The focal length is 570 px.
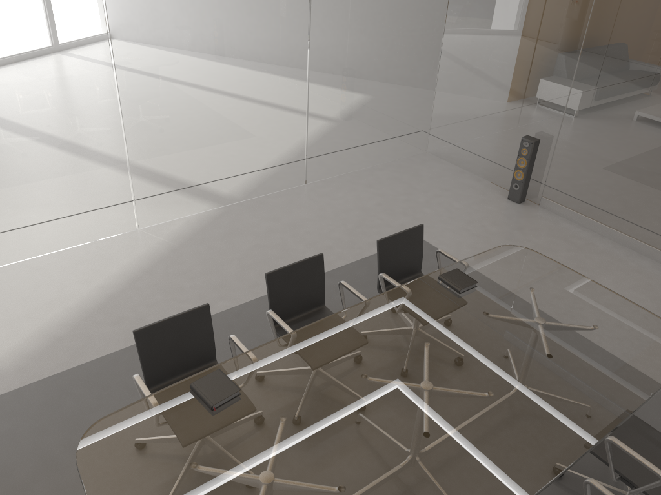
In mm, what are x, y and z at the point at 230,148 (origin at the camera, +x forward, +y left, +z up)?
(5500, 964, 952)

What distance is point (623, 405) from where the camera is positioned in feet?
8.90

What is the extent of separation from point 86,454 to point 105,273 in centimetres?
256

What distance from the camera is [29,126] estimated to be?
435cm

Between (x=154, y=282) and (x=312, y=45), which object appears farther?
(x=312, y=45)

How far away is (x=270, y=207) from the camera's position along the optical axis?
579 centimetres

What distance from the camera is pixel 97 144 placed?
472cm

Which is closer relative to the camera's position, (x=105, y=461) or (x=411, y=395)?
(x=105, y=461)

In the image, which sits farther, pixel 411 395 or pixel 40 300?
pixel 40 300

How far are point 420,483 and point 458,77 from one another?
5218 millimetres

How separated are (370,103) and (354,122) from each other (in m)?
0.28

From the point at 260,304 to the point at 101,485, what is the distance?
2270mm

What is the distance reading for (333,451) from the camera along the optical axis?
2412 mm

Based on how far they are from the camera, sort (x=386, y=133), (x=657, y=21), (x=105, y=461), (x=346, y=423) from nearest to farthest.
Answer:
(x=105, y=461) → (x=346, y=423) → (x=657, y=21) → (x=386, y=133)

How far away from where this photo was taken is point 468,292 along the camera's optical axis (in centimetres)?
344

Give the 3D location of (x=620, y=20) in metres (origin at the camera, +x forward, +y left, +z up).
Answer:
(4.91, -2.48, 1.95)

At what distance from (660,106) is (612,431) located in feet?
11.1

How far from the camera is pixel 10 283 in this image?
14.8ft

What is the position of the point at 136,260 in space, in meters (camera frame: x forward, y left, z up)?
(4.87, 1.65, -0.11)

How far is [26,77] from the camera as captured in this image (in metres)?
4.18

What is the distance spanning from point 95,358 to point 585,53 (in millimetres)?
4856

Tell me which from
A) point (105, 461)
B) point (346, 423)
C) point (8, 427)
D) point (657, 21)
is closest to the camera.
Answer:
point (105, 461)

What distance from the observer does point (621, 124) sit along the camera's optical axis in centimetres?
515
